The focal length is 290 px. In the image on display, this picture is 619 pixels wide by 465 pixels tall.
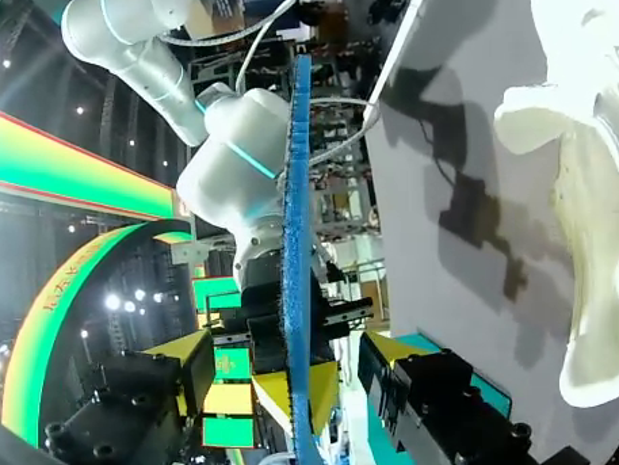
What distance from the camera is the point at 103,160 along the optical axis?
3965 millimetres

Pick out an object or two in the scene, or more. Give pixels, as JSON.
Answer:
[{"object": "shoe", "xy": [607, 191]}]

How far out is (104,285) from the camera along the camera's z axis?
3859mm

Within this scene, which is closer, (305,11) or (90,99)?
(305,11)

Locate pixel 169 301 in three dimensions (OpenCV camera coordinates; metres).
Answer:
(-3.435, 1.724, 6.360)

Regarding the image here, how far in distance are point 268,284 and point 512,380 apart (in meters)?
0.34

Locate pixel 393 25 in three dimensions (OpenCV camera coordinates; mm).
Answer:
(724, -1729, 1865)

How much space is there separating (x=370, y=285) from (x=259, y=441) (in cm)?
588.4

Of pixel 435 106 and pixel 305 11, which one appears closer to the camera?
pixel 435 106

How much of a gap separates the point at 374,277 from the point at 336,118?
1831mm

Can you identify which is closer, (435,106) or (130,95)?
(435,106)

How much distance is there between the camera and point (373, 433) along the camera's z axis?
0.60 m

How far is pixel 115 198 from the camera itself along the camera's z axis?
4.38m

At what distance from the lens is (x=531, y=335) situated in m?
0.24

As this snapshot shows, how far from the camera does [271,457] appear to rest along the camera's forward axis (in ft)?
15.98

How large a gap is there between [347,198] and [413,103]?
2196 millimetres

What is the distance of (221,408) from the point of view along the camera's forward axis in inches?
237.88

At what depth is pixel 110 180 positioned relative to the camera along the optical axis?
164.91 inches
